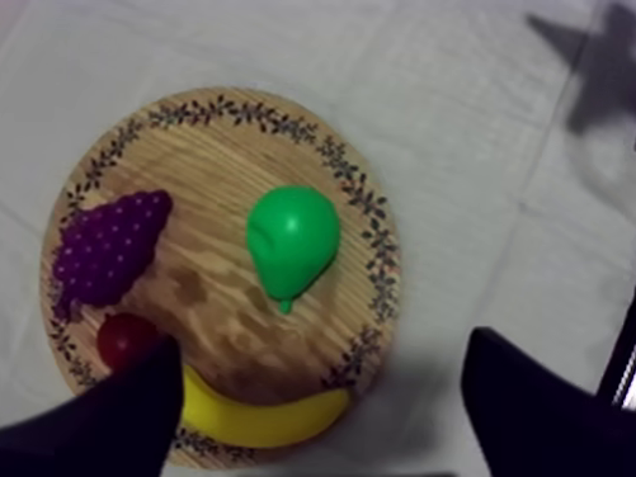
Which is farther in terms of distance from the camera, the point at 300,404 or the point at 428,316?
the point at 428,316

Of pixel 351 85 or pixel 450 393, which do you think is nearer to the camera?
pixel 450 393

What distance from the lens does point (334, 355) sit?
376 mm

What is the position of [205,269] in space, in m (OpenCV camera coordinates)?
(-0.095, 0.026, 0.405)

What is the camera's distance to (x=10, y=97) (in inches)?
18.09

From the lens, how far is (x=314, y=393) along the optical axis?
0.374 metres

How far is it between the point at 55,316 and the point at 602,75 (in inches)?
22.34

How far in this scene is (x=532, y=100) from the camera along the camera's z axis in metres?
0.402

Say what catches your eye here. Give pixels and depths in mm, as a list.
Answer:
- pear (292, 239): 341 mm
- round wooden board (210, 165): 419 mm
- banana (260, 411): 344 mm
- small red fruit (125, 339): 357 mm

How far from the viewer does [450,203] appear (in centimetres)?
39.4

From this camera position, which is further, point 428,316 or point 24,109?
point 24,109

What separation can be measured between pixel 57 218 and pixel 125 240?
10.5 centimetres

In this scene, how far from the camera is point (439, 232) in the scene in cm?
39.1

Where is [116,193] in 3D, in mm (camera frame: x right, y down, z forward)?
(-184, -41, 421)

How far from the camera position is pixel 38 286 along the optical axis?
0.422 metres

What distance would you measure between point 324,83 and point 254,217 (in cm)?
15.4

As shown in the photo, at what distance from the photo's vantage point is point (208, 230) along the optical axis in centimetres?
41.0

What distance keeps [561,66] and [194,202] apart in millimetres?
363
